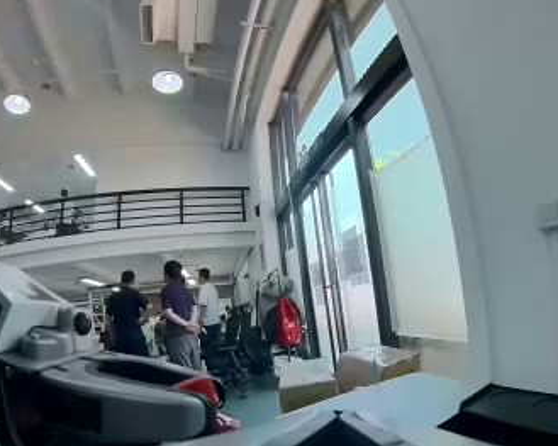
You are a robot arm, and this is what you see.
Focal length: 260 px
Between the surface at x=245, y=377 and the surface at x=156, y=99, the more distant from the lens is the surface at x=156, y=99.
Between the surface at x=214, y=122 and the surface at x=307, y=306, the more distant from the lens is the surface at x=214, y=122.
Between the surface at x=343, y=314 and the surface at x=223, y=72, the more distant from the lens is the surface at x=223, y=72.
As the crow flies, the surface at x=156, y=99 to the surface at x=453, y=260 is 6.59 meters.
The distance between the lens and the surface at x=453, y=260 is 1.20 meters.
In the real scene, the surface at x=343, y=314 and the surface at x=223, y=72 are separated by 4.55 meters, point to point.
